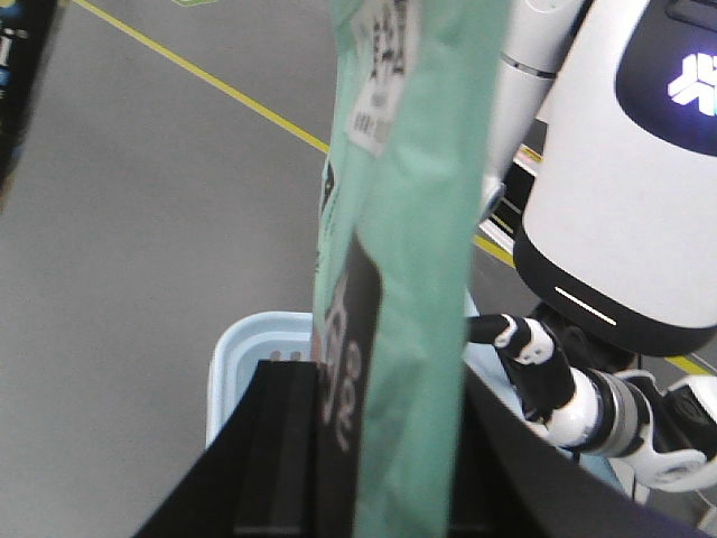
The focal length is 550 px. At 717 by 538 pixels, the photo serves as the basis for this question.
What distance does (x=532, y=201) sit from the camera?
2.284 feet

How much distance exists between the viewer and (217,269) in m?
1.625

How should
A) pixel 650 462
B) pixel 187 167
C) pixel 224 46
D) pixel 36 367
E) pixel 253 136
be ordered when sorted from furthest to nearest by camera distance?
pixel 224 46 > pixel 253 136 > pixel 187 167 > pixel 36 367 > pixel 650 462

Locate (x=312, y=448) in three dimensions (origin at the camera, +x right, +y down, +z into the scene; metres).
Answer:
(-0.008, 0.033, 0.092)

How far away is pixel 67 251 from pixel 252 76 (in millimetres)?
1544

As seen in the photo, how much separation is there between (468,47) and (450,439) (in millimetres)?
50

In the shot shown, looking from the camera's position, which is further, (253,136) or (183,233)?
(253,136)

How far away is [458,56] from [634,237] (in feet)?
1.976

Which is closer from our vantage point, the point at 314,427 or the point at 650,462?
the point at 314,427

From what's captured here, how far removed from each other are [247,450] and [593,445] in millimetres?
407

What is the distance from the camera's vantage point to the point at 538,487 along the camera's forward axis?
0.242 feet

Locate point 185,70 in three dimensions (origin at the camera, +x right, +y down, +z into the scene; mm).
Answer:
(-755, -783, 2426)

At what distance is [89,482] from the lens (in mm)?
1134

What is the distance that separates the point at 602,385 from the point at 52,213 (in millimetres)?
1550

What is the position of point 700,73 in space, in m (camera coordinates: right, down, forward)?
(0.319, -0.164, 0.520)

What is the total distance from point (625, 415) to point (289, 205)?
1.693 m

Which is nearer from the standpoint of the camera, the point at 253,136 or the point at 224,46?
the point at 253,136

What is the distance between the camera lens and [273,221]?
192.2cm

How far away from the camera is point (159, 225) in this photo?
5.408ft

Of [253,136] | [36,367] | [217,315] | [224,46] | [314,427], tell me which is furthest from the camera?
[224,46]

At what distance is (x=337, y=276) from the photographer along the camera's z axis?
0.325ft

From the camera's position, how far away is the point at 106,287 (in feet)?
4.781

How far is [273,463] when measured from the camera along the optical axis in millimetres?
88
